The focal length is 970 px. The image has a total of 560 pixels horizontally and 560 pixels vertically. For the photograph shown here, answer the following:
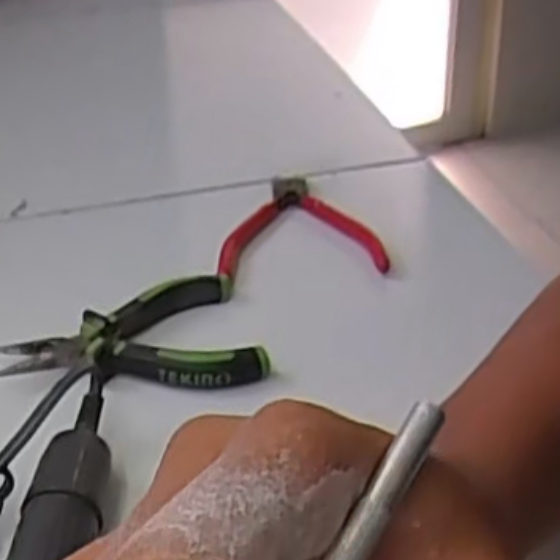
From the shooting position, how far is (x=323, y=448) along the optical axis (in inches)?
7.83

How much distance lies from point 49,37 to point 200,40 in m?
0.145

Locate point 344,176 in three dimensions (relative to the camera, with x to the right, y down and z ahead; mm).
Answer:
(38, -61, 581)

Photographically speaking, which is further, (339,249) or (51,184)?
(51,184)

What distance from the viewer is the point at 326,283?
516mm

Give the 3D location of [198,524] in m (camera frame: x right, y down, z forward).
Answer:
(-0.015, 0.044, 0.173)

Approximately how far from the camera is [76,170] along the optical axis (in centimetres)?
103.0

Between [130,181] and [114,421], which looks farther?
[130,181]

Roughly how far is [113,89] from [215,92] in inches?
4.05

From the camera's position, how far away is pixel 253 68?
86.8cm

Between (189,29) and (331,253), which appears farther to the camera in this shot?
(189,29)

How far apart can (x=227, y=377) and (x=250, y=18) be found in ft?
1.539

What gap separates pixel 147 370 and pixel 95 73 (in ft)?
1.859

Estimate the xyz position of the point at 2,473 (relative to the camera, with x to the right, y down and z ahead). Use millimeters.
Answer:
(-102, 71, 348)

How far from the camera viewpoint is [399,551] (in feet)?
0.696

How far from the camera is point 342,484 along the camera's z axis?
0.199 meters

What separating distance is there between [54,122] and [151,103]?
0.104 metres

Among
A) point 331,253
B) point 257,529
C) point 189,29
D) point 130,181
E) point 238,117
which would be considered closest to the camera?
point 257,529

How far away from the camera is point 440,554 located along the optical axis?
21.2 centimetres

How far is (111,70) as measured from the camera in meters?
0.917

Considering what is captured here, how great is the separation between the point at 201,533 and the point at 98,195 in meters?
0.923

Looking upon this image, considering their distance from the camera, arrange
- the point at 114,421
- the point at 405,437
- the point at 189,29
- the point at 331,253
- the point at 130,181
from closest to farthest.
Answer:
1. the point at 405,437
2. the point at 114,421
3. the point at 331,253
4. the point at 189,29
5. the point at 130,181

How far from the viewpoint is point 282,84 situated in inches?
34.92
